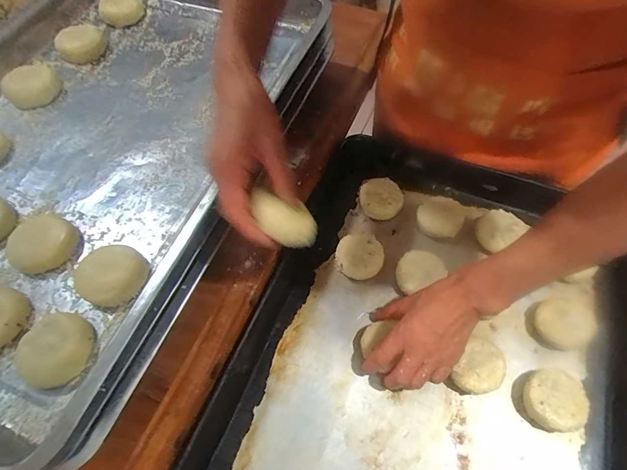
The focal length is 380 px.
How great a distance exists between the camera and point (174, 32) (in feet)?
1.892

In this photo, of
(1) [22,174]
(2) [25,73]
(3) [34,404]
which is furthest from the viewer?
(2) [25,73]

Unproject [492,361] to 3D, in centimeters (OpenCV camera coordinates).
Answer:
(19.6, 13.7, 40.2)

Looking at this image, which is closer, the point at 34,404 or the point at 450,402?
the point at 34,404

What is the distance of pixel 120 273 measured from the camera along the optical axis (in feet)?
1.206

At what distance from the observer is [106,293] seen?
0.357 meters

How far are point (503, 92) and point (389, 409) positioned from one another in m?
0.393

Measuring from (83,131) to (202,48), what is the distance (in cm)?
19.6

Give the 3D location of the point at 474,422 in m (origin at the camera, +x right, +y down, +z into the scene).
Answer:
(0.174, 0.201, 0.397)

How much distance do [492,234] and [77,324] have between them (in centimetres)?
46.8

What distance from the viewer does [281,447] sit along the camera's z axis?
0.391 meters

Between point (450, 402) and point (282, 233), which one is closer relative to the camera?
point (282, 233)

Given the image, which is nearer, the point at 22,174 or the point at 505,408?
the point at 505,408

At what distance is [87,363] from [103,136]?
0.282 meters

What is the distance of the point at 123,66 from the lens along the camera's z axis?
55.0cm

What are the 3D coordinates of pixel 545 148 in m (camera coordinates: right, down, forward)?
(0.300, -0.112, 0.473)

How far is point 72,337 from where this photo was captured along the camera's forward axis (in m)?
0.339

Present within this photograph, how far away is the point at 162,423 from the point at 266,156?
263mm

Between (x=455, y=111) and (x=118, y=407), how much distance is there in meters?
0.502

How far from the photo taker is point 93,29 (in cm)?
58.2

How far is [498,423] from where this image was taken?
394 mm

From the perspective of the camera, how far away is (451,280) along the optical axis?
37.3 cm

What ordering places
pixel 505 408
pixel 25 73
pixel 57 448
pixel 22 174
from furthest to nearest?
1. pixel 25 73
2. pixel 22 174
3. pixel 505 408
4. pixel 57 448
